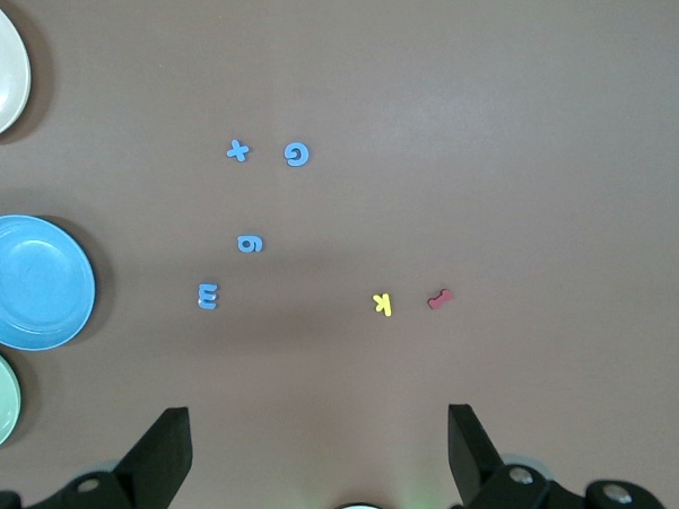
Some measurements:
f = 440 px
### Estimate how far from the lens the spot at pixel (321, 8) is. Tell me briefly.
About 56.9 centimetres.

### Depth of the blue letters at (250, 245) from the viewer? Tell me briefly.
Approximately 62.7 centimetres.

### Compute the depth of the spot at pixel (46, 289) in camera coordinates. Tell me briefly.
Maybe 64.6 centimetres.

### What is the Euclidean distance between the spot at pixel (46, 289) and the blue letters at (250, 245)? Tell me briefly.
It's about 31.1 centimetres.

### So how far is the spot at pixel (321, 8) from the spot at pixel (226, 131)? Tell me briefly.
Looks like 20.5 centimetres.

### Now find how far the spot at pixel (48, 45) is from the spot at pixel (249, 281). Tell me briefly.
Roughly 41.9 centimetres.

